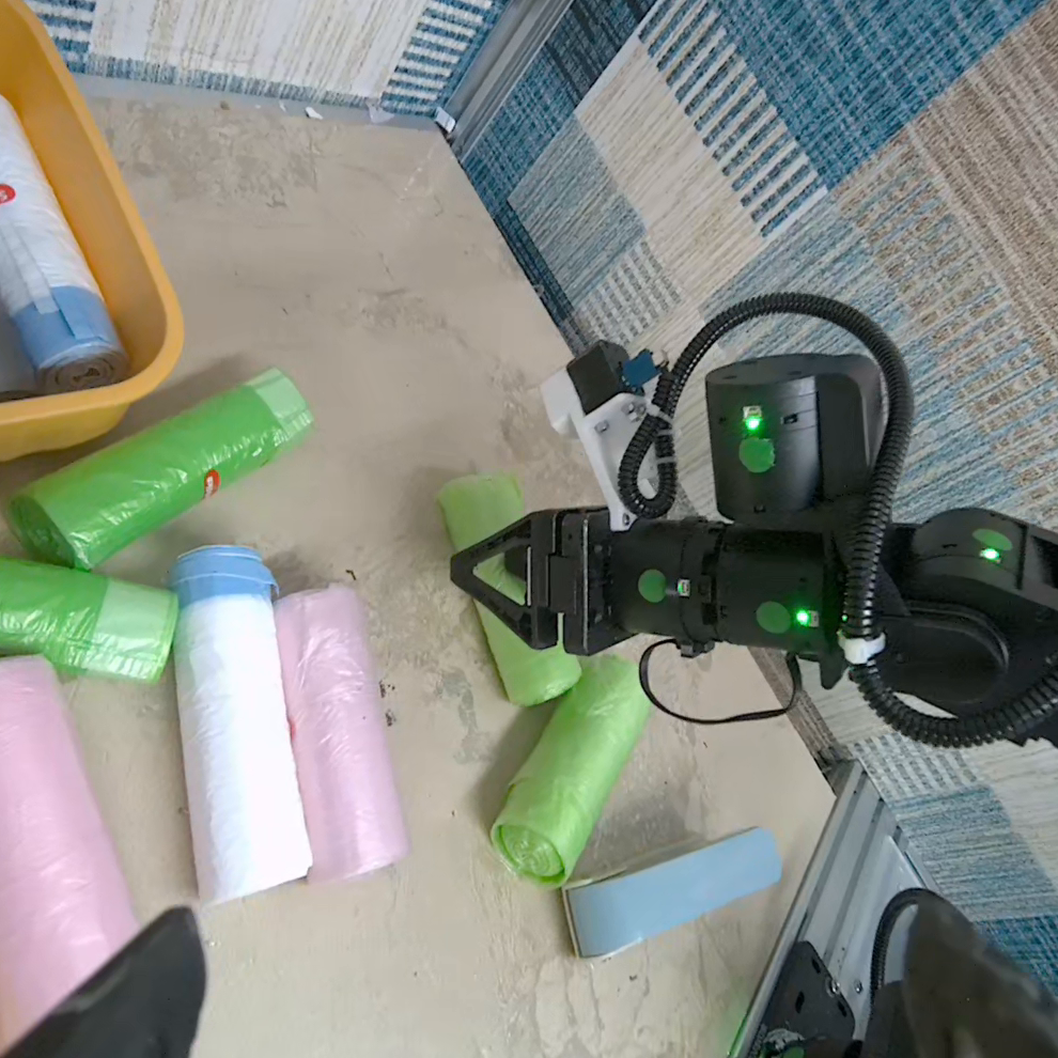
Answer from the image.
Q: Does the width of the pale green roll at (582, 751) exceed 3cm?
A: yes
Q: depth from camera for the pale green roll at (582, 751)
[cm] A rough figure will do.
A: ~42cm
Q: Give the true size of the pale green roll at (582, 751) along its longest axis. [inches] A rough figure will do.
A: ~5in
